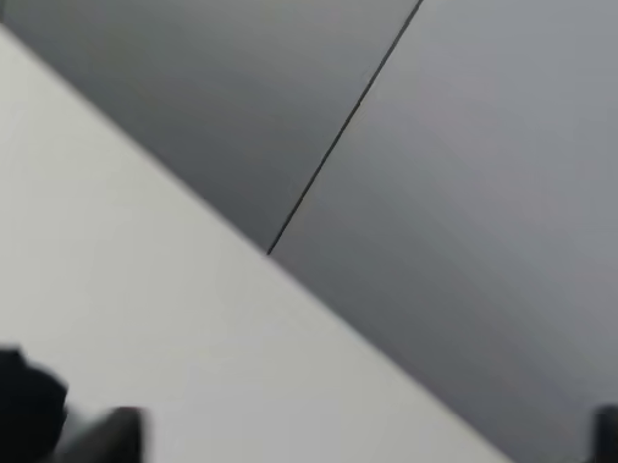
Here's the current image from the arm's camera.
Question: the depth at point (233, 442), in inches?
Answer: 21.7 in or so.

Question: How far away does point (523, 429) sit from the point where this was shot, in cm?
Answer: Estimated at 75.3 cm.

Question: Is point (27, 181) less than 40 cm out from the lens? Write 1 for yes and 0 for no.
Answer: 0

